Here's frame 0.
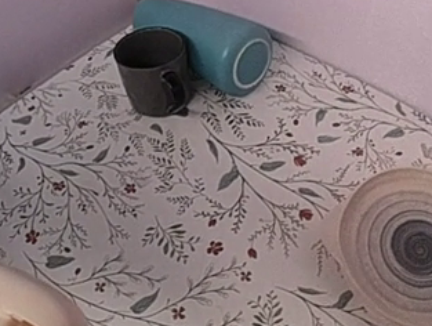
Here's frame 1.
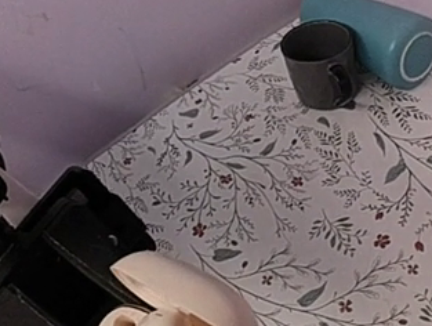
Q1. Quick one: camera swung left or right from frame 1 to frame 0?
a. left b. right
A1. b. right

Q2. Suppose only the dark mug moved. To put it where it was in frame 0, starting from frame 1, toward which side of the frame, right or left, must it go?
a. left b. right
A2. a. left

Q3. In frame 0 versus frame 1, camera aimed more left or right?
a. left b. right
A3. b. right

